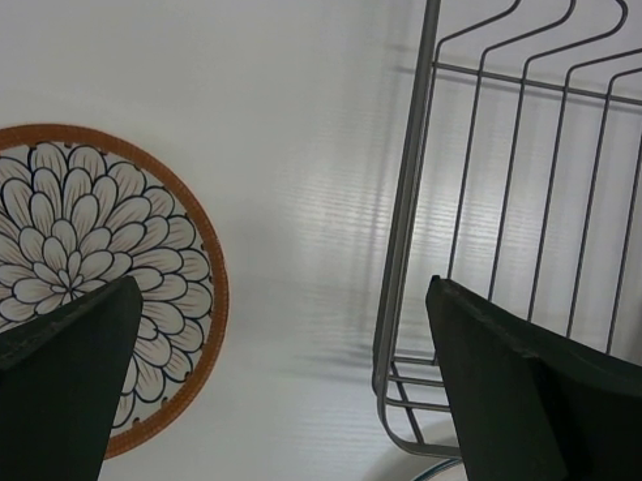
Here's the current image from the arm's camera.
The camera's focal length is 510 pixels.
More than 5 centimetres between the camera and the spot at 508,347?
yes
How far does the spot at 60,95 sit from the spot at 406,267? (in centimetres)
25.1 centimetres
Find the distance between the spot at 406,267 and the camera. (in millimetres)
353 millimetres
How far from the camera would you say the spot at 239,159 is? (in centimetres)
33.1 centimetres
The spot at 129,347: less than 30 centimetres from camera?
yes
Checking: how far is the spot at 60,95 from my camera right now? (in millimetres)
312 millimetres
